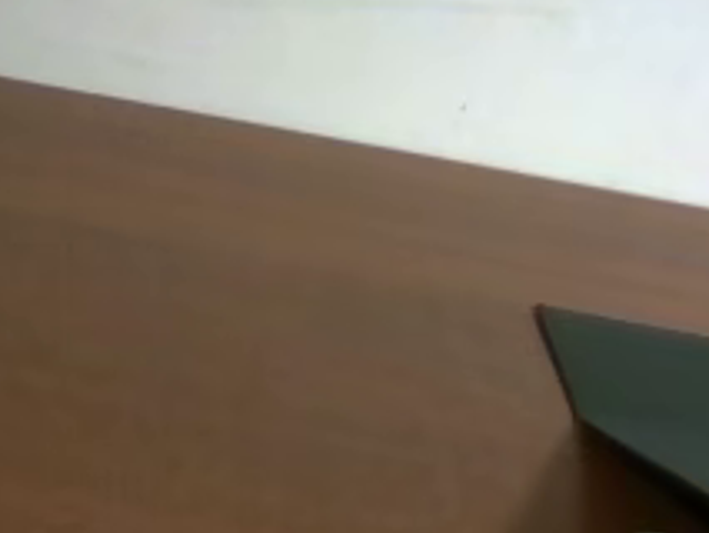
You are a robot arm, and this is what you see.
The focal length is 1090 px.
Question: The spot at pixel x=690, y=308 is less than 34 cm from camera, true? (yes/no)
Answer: No.

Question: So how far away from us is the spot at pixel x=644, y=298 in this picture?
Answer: 57.3 cm.

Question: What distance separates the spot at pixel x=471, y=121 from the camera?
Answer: 64.7 cm.

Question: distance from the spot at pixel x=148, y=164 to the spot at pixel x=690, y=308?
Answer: 27.5 cm.

